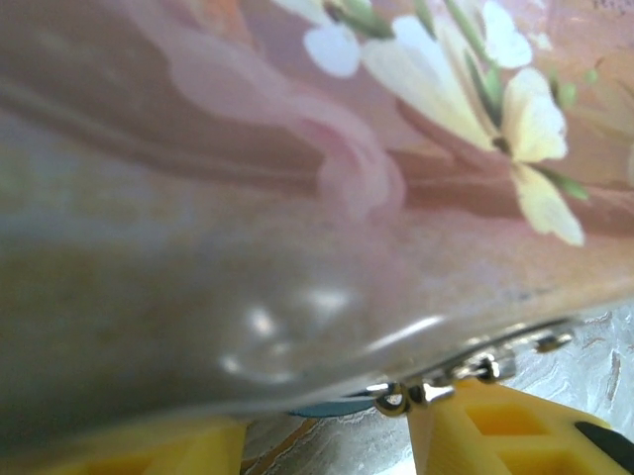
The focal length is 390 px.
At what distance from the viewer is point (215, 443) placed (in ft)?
0.222

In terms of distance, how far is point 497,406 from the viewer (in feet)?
0.228

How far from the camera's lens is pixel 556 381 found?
151 mm

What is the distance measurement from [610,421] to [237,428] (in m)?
0.159

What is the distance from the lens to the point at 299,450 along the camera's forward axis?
0.101 meters

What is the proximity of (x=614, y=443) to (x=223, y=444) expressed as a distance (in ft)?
0.211

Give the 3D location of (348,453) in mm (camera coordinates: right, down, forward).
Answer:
(7, 59, 106)

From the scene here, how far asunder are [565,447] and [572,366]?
0.403ft

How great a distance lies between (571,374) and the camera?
0.156m

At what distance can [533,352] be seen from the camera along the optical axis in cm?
15.0

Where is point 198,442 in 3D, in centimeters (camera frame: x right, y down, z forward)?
(-1.9, 3.2, 6.0)

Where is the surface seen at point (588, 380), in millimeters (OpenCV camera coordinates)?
(111, 59, 159)

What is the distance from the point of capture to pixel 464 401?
70 mm

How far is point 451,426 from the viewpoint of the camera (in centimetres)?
6.2

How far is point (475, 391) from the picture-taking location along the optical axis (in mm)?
74
